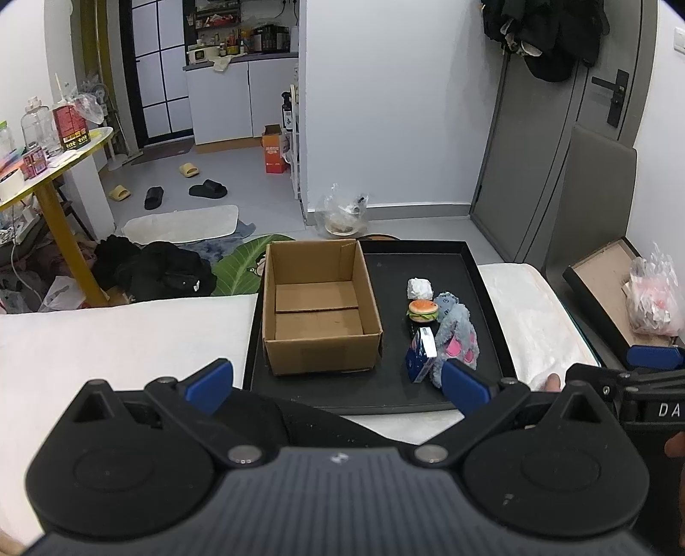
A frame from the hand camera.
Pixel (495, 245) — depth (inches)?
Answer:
The depth is 58.7 in.
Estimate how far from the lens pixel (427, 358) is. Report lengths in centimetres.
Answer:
It's 41.1 cm away.
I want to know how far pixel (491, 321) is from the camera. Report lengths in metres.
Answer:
That's 0.527 m.
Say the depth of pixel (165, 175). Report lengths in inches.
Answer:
Maybe 78.6 in.
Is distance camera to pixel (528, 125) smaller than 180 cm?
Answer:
yes
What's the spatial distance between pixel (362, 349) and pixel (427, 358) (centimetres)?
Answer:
roughly 8.9 cm
